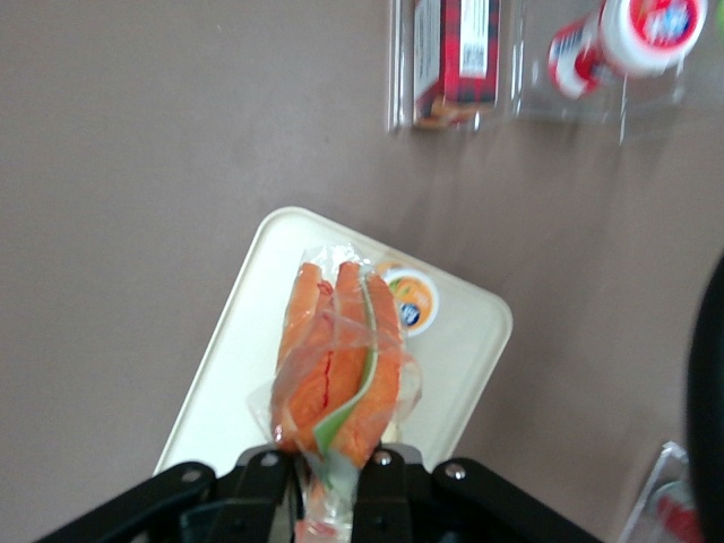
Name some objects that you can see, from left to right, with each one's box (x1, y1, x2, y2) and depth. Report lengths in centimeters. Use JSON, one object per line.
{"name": "white tray", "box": [156, 207, 512, 476], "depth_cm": 44.1}
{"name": "clear plastic container", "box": [388, 0, 724, 144], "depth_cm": 43.0}
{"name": "red plaid box", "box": [413, 0, 499, 128], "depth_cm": 29.4}
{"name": "white and red bottle", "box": [549, 0, 707, 98], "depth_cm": 24.6}
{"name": "clear plastic container", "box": [618, 442, 704, 543], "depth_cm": 48.2}
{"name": "white and red bottle", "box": [648, 481, 705, 543], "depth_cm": 47.5}

